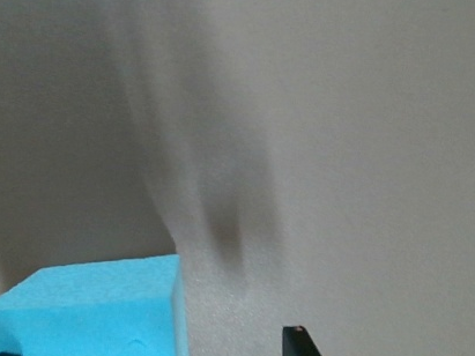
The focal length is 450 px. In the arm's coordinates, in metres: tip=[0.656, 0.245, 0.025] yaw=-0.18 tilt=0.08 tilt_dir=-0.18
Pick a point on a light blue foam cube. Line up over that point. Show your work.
Light blue foam cube: pixel (94, 355)
Going straight down, the gripper lands at: (152, 333)
Gap right in the image ≈ -0.017 m
Gap up in the image ≈ 0.009 m (measured parallel to the ground, though from here the point appears below the landing spot)
Image right, in the arm's axes = (cos(yaw), sin(yaw)) = (cos(-0.18), sin(-0.18)) = (0.984, -0.179)
Image up, in the arm's axes = (-sin(yaw), cos(yaw)) = (0.179, 0.984)
Move = gap right * image right + gap up * image up = -0.017 * (0.984, -0.179) + 0.009 * (0.179, 0.984) = (-0.015, 0.012) m
Goal = tip + move = (0.656, 0.245) + (-0.015, 0.012) = (0.641, 0.257) m
Distance to move = sqrt((-0.015)^2 + 0.012^2) = 0.019 m
Lined up already (within 0.02 m)? 0.019 < 0.02, so yes
